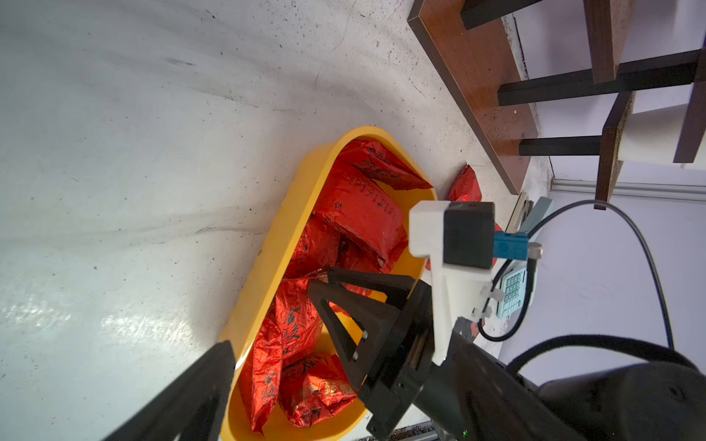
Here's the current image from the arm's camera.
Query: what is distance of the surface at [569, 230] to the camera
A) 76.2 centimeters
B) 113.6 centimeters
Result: A
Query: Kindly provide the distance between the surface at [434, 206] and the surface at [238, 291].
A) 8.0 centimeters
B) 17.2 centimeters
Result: B
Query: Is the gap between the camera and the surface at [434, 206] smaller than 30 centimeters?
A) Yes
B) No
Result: A
